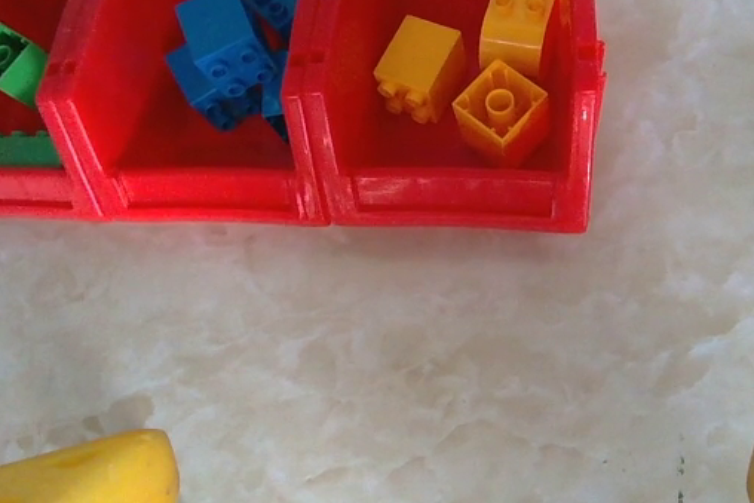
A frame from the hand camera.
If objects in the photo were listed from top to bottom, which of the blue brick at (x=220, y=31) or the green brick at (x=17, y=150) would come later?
The green brick.

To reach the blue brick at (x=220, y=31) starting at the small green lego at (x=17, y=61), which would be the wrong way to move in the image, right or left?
Left.

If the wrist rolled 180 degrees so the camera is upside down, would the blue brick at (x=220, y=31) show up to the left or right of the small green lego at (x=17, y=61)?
Left.

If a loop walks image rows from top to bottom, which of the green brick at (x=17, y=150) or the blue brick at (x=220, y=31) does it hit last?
The green brick.

